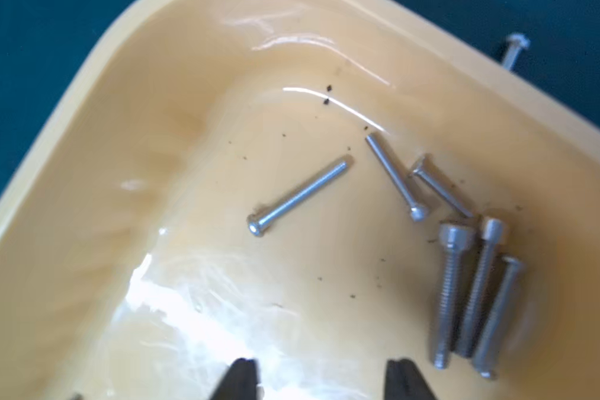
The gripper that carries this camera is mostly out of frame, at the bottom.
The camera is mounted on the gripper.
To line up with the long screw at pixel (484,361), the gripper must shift right.
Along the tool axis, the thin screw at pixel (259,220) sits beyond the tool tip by 7 centimetres.
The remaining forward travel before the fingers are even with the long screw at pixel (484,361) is 4 centimetres.
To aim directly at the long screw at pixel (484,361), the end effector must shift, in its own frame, down.
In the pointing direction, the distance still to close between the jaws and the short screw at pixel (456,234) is 6 centimetres.
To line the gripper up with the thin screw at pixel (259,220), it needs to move 2 centimetres to the left.
